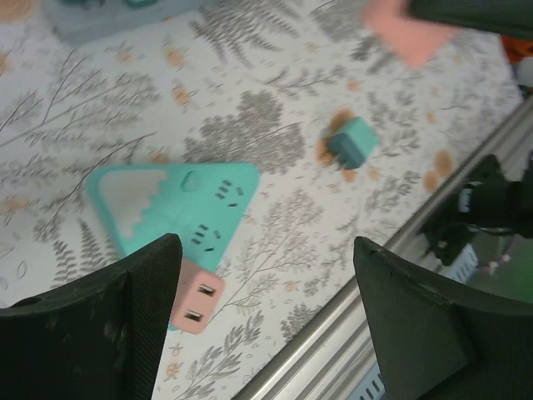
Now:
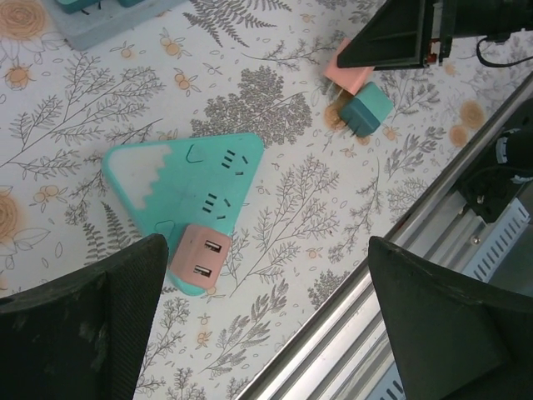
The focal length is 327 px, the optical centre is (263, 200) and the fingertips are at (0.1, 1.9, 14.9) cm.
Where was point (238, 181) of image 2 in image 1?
[231, 212]
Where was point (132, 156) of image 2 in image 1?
[126, 179]
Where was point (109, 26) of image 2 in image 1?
[110, 25]
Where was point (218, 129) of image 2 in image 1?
[212, 151]
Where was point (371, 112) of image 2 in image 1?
[359, 147]
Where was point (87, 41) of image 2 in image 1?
[82, 36]
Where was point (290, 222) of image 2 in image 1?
[272, 253]
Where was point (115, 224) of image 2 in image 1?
[91, 244]
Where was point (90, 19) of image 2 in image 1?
[89, 16]
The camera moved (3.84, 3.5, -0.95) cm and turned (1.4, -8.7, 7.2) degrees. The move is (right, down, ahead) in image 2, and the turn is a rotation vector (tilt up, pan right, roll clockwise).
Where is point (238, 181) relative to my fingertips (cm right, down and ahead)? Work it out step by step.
In image 1: (231, 212)
Lens distortion: small
Corrected for the turn = (231, 212) rotated by (-1.4, 8.7, -7.2) degrees = (283, 221)
Parallax in x = 283 - 238 = 45 px
Pixels from centre = 283 - 263 = 20 px
Depth = (focal length · move right - pixels from centre · move ahead) / parallax = (327 · 3.84 - 20 · (-0.95)) / 45 = (1255.68 - (-19)) / 45 = 1274.68 / 45 = 28.3 cm
Right of the camera = (x - centre x) · depth / focal length = (238 - 263) · 28.3 / 327 = -2.2 cm
Down from the camera = (y - centre y) · depth / focal length = (181 - 200) · 28.3 / 327 = -1.6 cm
From the fingertips = (right, down, depth) - fingertips = (-2.2, -1.6, 28.3) - (0.1, 1.9, 14.9) = (-2.3, -3.5, 13.4) cm
If I closed now, would that point be between the fingertips? no
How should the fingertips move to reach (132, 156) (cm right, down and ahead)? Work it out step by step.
In image 1: (126, 179)
Lens distortion: small
Corrected for the turn = (126, 179) rotated by (-1.4, 8.7, -7.2) degrees = (180, 201)
Parallax in x = 180 - 132 = 48 px
Pixels from centre = 180 - 263 = -83 px
Depth = (focal length · move right - pixels from centre · move ahead) / parallax = (327 · 3.84 - (-83) · (-0.95)) / 48 = (1255.68 - 78.85) / 48 = 1176.83 / 48 = 24.5 cm
Right of the camera = (x - centre x) · depth / focal length = (132 - 263) · 24.5 / 327 = -9.8 cm
Down from the camera = (y - centre y) · depth / focal length = (156 - 200) · 24.5 / 327 = -3.3 cm
From the fingertips = (right, down, depth) - fingertips = (-9.8, -3.3, 24.5) - (0.1, 1.9, 14.9) = (-9.9, -5.2, 9.6) cm
If I closed now, would that point be between the fingertips? no
